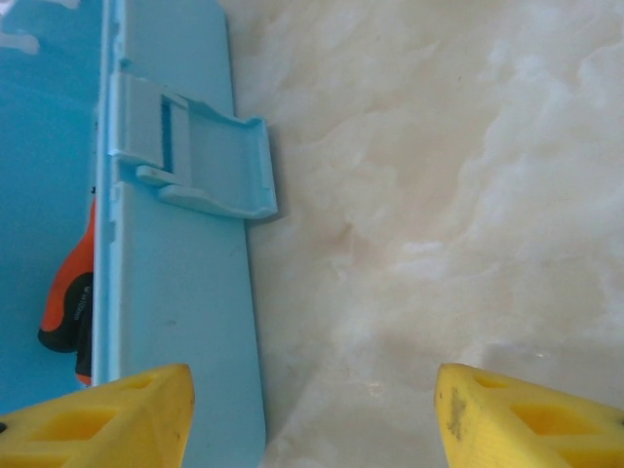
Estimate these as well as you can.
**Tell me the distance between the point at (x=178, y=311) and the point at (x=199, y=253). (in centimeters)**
about 2.4cm

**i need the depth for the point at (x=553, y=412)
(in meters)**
about 0.070m

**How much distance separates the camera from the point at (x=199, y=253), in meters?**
about 0.140m

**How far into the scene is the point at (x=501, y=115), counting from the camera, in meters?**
about 0.128m

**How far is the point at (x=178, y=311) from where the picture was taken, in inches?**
about 4.9in

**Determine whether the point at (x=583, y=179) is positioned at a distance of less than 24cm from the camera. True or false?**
true

